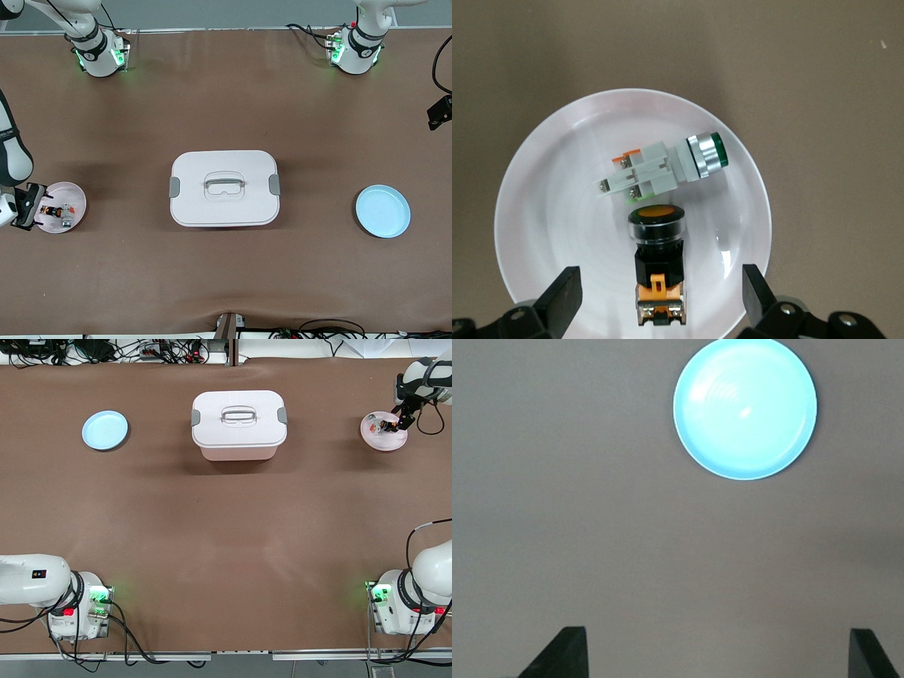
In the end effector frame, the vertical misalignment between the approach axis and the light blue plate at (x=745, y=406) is 128mm up.
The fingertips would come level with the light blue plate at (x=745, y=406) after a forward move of 430mm.
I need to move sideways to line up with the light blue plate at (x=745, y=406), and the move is 8mm right.
